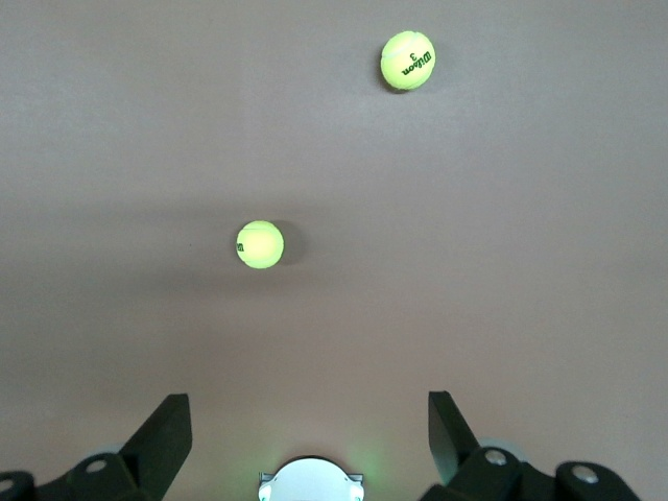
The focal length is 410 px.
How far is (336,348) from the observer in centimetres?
66.0

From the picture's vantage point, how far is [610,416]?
2.279 feet

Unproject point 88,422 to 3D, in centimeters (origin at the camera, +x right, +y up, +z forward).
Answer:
(-43.0, -29.5, 69.4)

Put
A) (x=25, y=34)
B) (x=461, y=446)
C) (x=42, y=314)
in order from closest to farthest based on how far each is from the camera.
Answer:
(x=461, y=446) → (x=25, y=34) → (x=42, y=314)

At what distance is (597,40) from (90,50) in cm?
69.0

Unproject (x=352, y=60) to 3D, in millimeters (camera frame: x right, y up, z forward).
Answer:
(22, 263, 549)

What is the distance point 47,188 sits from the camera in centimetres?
59.1

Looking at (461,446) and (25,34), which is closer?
(461,446)

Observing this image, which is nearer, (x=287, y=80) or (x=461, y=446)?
(x=461, y=446)

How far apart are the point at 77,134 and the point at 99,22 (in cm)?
15.3

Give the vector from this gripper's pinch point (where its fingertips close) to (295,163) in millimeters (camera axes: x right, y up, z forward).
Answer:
(-48, 188, 421)

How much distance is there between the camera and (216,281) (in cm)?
63.1

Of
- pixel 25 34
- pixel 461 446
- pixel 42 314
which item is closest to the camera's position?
pixel 461 446

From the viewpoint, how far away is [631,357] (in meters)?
0.67

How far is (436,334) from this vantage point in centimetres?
65.4

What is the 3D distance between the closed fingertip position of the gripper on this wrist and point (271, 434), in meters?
0.60

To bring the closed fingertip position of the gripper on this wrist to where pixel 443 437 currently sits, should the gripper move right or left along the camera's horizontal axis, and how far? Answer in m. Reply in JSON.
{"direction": "right", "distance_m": 0.045}

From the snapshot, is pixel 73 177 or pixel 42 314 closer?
pixel 73 177

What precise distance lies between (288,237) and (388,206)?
157 millimetres

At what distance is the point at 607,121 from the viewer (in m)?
0.57

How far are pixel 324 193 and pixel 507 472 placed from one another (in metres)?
0.52

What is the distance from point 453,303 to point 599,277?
0.23 meters

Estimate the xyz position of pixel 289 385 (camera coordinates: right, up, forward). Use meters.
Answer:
(-0.078, -0.224, 0.677)

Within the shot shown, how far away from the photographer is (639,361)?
66.7cm

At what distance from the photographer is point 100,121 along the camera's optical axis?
0.57 metres

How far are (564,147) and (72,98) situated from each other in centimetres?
70.2

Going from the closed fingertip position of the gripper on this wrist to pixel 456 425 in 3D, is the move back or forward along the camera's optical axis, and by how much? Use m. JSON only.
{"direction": "back", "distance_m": 0.042}
